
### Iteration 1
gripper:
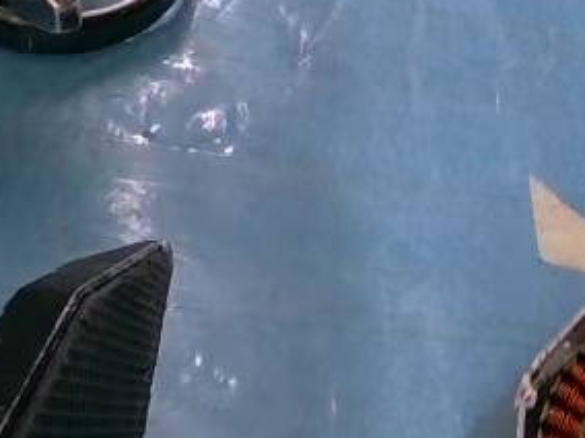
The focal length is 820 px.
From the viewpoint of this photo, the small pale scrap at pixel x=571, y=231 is 0.221 metres away.
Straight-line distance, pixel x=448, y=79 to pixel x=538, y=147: 0.034 metres.
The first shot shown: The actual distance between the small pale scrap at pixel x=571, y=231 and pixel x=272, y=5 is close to 0.110 metres.

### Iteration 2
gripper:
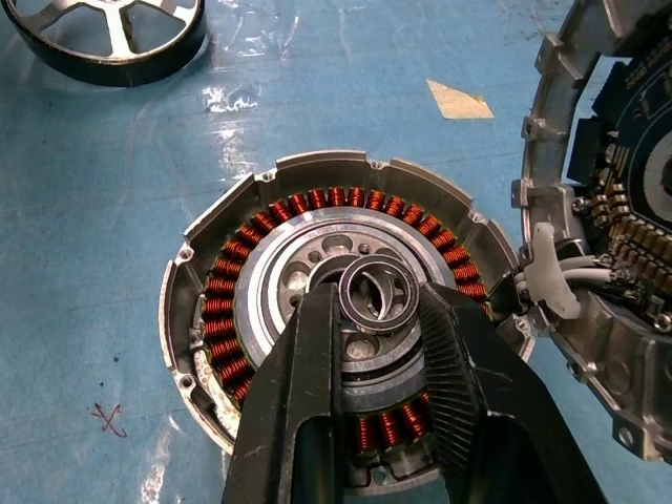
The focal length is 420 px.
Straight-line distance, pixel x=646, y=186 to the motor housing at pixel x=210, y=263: 0.100 metres.

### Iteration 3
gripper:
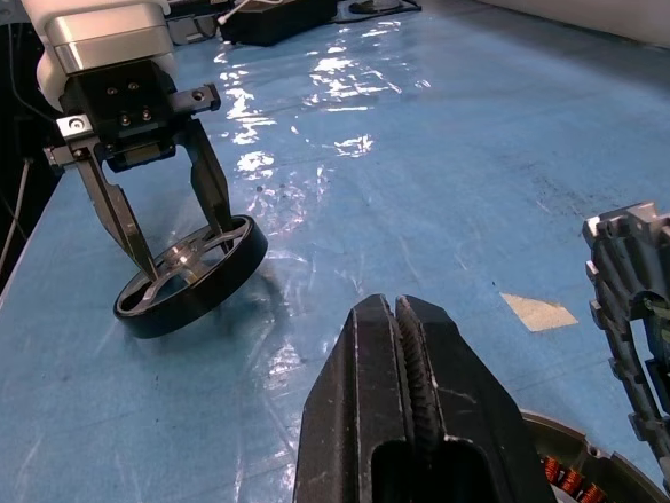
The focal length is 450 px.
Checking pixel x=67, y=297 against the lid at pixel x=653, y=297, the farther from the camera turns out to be pixel x=67, y=297.
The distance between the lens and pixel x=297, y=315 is 0.232 metres.
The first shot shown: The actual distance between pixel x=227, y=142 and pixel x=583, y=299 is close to 0.102 metres.

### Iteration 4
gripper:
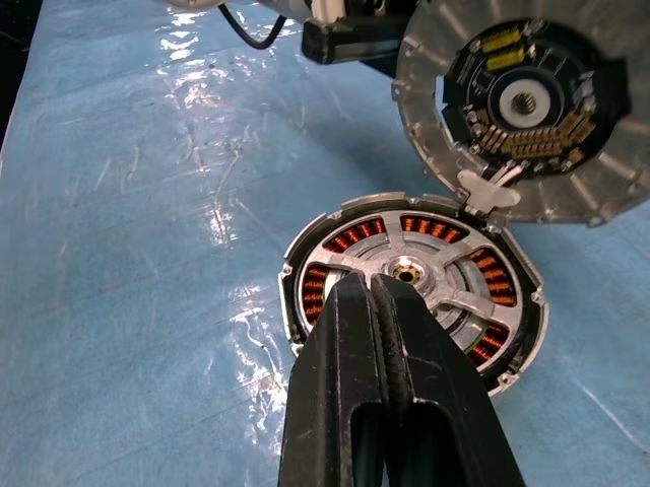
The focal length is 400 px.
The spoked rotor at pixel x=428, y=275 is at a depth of 0.135 metres.

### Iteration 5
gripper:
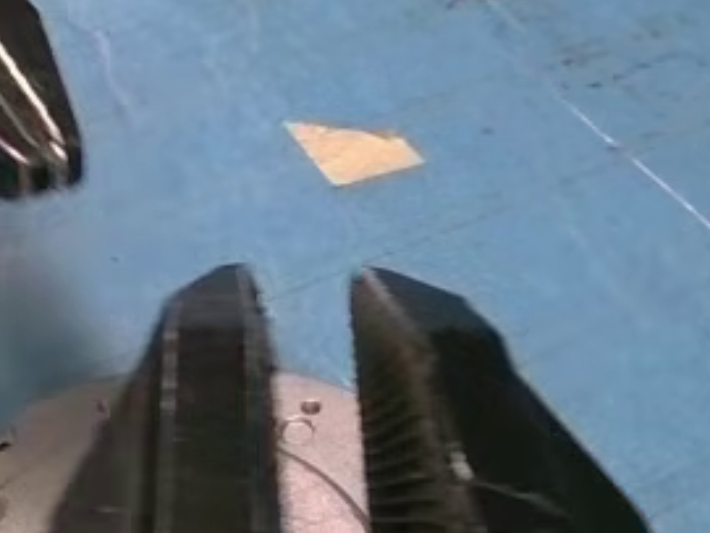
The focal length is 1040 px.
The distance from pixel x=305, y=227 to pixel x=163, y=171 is 0.040 metres.
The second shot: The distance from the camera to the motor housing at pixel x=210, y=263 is 0.111 metres.
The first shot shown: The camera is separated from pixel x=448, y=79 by 0.242 metres.
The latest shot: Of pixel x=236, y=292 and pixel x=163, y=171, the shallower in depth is pixel x=236, y=292.
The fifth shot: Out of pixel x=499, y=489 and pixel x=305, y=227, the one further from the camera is pixel x=305, y=227.
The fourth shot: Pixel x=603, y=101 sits 0.103 metres from the camera.
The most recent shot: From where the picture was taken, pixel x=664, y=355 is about 0.221 metres away.
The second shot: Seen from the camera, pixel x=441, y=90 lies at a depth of 0.201 metres.
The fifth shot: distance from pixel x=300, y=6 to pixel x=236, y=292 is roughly 0.227 metres
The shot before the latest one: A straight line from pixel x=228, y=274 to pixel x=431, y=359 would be 0.140 metres long.
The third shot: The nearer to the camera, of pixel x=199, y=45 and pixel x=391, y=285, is pixel x=391, y=285.
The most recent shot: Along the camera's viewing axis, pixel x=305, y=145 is 0.262 metres out.
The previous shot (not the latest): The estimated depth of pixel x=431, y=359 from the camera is 0.066 metres.
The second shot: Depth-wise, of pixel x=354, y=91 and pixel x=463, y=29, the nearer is pixel x=354, y=91.
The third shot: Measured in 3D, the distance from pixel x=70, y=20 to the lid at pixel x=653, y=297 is 0.204 metres.
